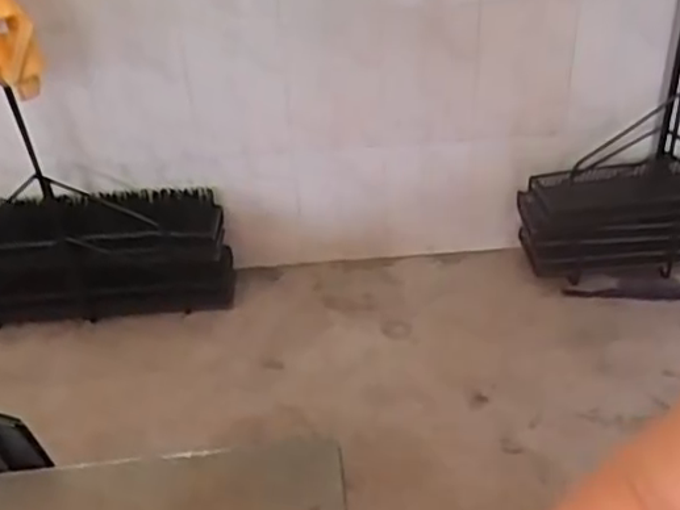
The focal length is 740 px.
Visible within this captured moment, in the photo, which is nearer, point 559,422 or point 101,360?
point 559,422

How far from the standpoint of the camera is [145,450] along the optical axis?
1.418 m

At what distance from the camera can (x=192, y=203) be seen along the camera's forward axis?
1671 millimetres

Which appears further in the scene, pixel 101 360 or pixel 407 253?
pixel 407 253

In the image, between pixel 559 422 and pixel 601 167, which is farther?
pixel 601 167

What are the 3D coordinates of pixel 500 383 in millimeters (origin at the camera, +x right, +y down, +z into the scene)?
(318, 254, 1470)

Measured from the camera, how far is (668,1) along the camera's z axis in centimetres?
180.5

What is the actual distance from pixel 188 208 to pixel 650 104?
1249 millimetres

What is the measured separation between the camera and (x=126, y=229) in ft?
5.072

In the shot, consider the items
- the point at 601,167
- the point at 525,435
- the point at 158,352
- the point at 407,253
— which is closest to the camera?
the point at 525,435

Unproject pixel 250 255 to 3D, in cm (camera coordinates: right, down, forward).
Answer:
(-22.3, 0.2, 184.8)

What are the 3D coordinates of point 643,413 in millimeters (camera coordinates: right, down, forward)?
(578, 301, 1408)

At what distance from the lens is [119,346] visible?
158.9cm

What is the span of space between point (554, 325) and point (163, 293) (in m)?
0.863

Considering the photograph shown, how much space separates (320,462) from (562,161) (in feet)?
4.256

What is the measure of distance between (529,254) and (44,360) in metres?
1.093

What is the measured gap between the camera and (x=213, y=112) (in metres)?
1.556

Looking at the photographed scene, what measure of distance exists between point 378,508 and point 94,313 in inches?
32.31

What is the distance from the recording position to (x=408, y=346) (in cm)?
158.3

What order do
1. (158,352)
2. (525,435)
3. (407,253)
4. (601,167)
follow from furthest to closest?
(407,253), (601,167), (158,352), (525,435)

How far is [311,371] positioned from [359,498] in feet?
1.056

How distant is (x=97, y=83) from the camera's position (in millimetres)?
1459

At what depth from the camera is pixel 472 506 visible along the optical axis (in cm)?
124.3
